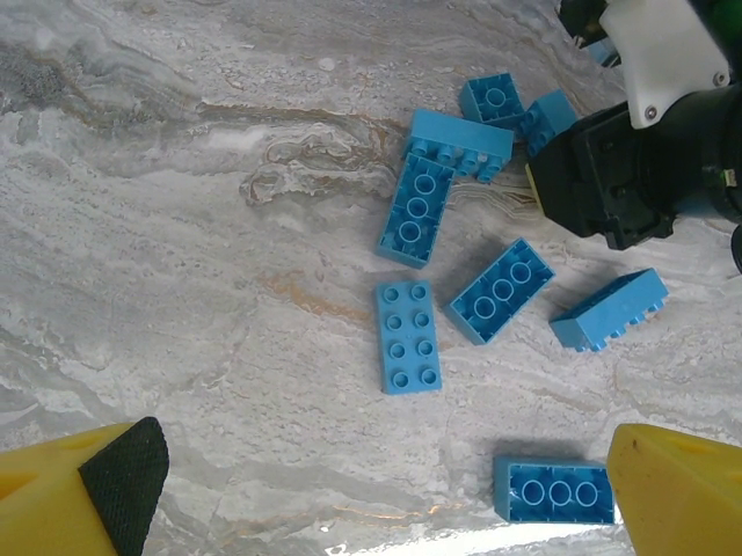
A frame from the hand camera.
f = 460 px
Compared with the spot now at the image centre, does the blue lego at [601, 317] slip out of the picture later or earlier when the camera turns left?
earlier
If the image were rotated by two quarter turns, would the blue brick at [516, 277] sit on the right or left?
left
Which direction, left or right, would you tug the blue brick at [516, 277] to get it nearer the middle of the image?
left
